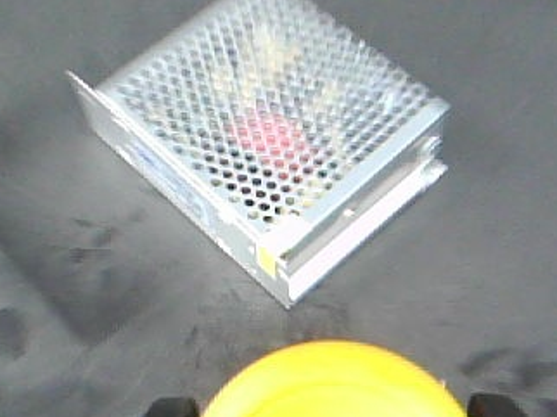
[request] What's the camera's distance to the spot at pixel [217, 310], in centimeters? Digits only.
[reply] 38.5
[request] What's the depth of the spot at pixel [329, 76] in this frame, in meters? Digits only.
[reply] 0.385
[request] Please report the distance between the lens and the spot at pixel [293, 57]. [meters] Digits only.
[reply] 0.389
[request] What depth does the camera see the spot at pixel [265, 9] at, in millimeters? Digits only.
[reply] 403
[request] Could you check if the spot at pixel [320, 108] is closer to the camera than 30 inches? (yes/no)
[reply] Yes.
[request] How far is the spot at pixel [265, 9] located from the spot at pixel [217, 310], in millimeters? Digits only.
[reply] 141
